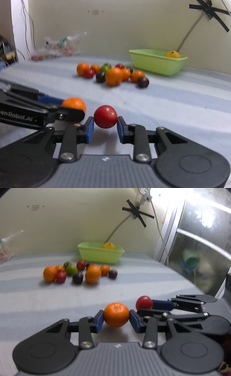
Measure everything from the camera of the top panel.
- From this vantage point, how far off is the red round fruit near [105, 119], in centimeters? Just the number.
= 13.7
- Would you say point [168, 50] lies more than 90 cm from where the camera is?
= no
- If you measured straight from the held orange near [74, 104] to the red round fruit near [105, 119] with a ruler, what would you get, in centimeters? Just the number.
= 5.9
